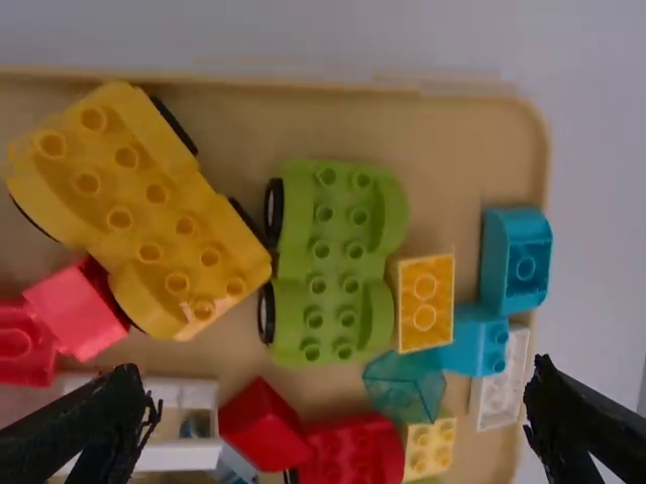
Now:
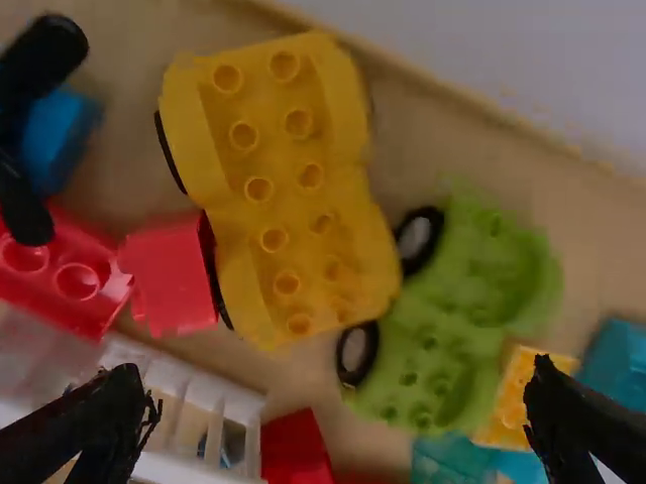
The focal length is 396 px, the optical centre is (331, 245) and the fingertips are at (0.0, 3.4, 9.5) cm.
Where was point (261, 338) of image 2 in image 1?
[175, 333]
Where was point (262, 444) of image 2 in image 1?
[228, 418]
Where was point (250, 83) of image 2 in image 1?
[73, 141]
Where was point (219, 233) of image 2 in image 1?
[106, 263]
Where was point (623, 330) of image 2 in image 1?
[495, 216]
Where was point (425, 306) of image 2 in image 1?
[302, 257]
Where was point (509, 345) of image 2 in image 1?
[391, 264]
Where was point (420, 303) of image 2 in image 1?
[296, 257]
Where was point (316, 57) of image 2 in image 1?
[115, 104]
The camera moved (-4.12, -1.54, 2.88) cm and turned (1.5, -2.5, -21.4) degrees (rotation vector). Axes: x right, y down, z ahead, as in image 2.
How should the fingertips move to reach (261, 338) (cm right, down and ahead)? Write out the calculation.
Match in image 1: (175, 333)
Lens distortion: small
With the camera's turn undone = (175, 333) rotated by (-1.5, 2.5, 21.4) degrees = (171, 283)
Shift in x = 171 - 261 = -90 px
Pixels from centre = 171 - 331 = -160 px
Depth = (focal length × move right - pixels from centre × move ahead) / shift = (396 × (-4.12) - (-160) × 2.88) / (-90) = (-1631.52 - (-460.8)) / (-90) = -1170.72 / (-90) = 13.0 cm
Right of the camera = (x - centre x) × depth / focal length = (261 - 331) × 13.0 / 396 = -2.3 cm
Down from the camera = (y - centre y) × depth / focal length = (338 - 245) × 13.0 / 396 = 3.1 cm
Offset = (right, down, depth) - fingertips = (-2.3, 3.1, 13.0) - (0.0, 3.4, 9.5) = (-2.3, -0.3, 3.5) cm
Would the fingertips close on that exact spot? no
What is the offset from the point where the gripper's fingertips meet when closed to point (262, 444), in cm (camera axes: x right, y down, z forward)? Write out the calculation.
Match in image 1: (228, 418)
Lens distortion: small
With the camera's turn undone = (228, 418) rotated by (-1.5, 2.5, 21.4) degrees = (187, 381)
Shift in x = 187 - 262 = -75 px
Pixels from centre = 187 - 331 = -144 px
Depth = (focal length × move right - pixels from centre × move ahead) / shift = (396 × (-4.12) - (-144) × 2.88) / (-75) = (-1631.52 - (-414.72)) / (-75) = -1216.8 / (-75) = 16.2 cm
Right of the camera = (x - centre x) × depth / focal length = (262 - 331) × 16.2 / 396 = -2.8 cm
Down from the camera = (y - centre y) × depth / focal length = (444 - 245) × 16.2 / 396 = 8.1 cm
Offset = (right, down, depth) - fingertips = (-2.8, 8.1, 16.2) - (0.0, 3.4, 9.5) = (-2.8, 4.7, 6.7) cm
Would the fingertips close on that exact spot? no
